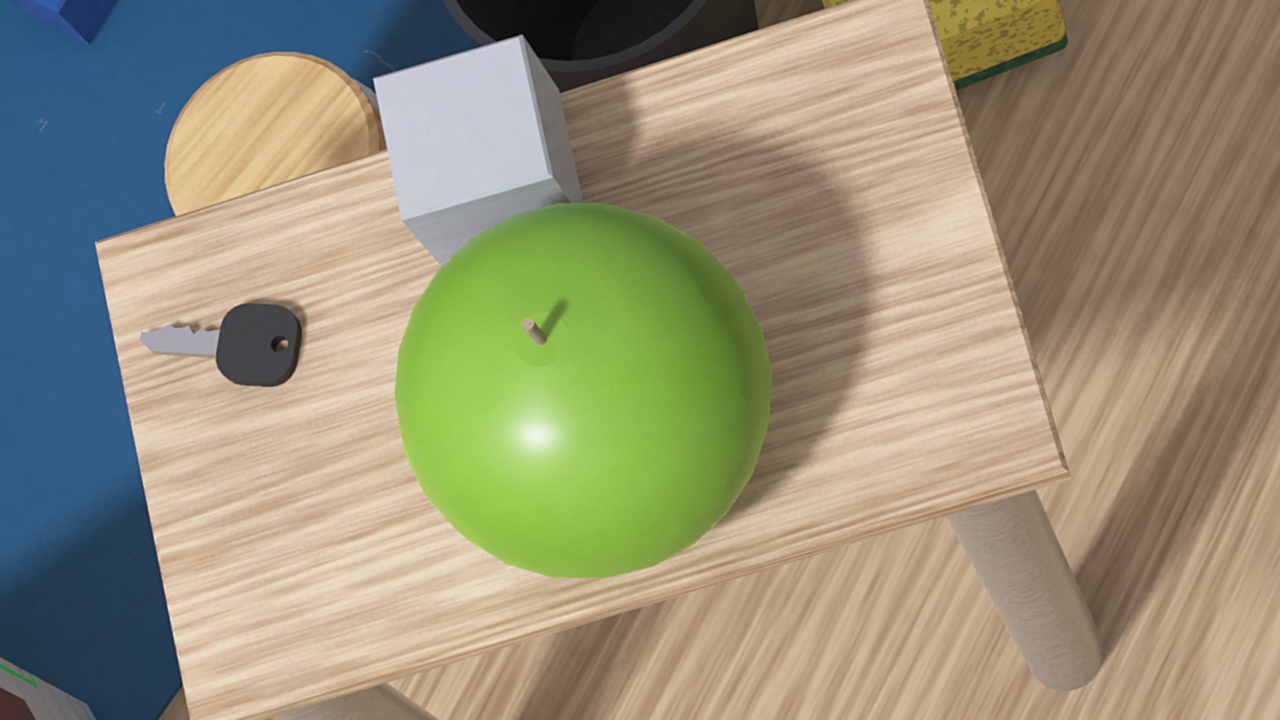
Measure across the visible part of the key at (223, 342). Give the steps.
Actual span ≈ 3.7 cm
Edge pixels: (140, 338), (299, 347)
Span in pixels = sqrt((299 - 140)^2 + (347 - 338)^2) = 159 px
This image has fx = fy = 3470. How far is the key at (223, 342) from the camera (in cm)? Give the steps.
Distance from the camera = focal length * actual span / span in pixels = 3470 * 3.7 / 159 = 80.7 cm
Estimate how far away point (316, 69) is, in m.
0.895
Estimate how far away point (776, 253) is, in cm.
75.0
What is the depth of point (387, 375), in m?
0.762
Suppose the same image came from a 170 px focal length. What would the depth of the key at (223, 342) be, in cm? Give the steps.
Distance from the camera = focal length * actual span / span in pixels = 170 * 3.7 / 159 = 4.0 cm
